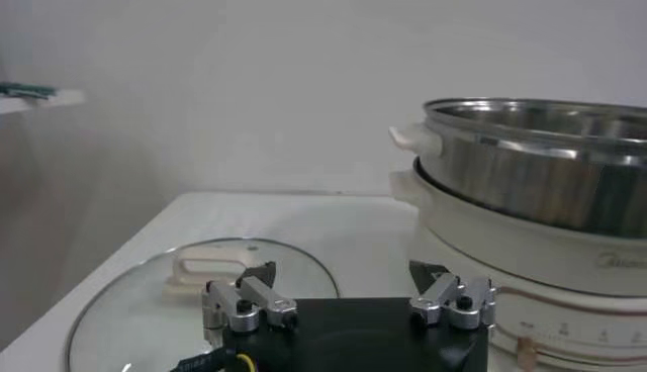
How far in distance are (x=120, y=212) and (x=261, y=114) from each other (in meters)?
0.393

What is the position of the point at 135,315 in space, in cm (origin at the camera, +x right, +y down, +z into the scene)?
(-20.9, 13.9, 36.1)

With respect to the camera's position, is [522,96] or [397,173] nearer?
[397,173]

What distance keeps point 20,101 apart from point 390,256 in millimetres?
538

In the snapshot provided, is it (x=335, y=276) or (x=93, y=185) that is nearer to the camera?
(x=335, y=276)

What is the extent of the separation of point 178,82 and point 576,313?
2.240 ft

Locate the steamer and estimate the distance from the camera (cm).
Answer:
(536,162), 25.1 cm

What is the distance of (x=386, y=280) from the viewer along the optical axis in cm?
43.6

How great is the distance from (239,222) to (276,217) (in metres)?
0.065

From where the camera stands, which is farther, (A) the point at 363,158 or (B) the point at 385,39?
(A) the point at 363,158

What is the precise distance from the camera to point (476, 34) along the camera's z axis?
1.942 ft

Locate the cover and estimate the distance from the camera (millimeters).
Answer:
[142, 313], 364 millimeters

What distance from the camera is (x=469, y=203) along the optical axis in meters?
0.297

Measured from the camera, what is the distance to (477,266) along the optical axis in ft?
1.020

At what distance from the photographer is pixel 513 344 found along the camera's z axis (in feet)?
0.994

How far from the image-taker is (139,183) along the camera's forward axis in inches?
27.83

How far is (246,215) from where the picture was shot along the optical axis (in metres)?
0.600

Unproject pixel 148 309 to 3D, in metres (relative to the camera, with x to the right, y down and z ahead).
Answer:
(-0.200, 0.135, 0.369)

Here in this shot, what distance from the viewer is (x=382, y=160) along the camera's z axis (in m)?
0.677
